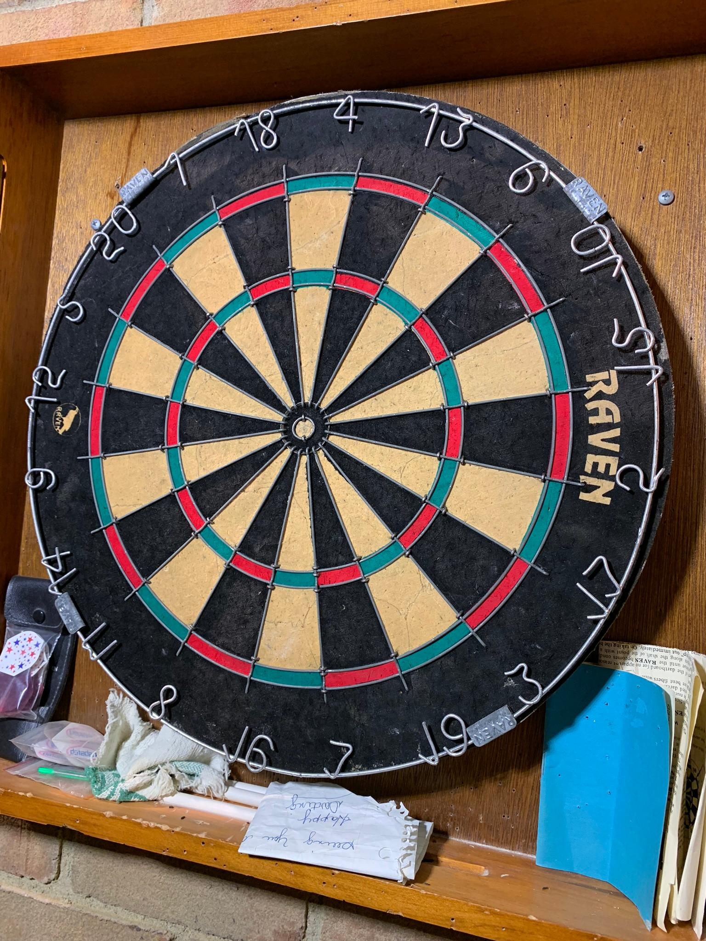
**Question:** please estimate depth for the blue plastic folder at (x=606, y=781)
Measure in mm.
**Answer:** 674 mm.

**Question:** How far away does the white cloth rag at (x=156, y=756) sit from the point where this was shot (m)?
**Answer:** 0.765 m.

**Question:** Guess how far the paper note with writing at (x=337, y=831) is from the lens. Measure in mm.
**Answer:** 696 mm.

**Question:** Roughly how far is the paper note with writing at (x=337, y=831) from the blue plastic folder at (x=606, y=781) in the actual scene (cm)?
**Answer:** 16.1 cm.

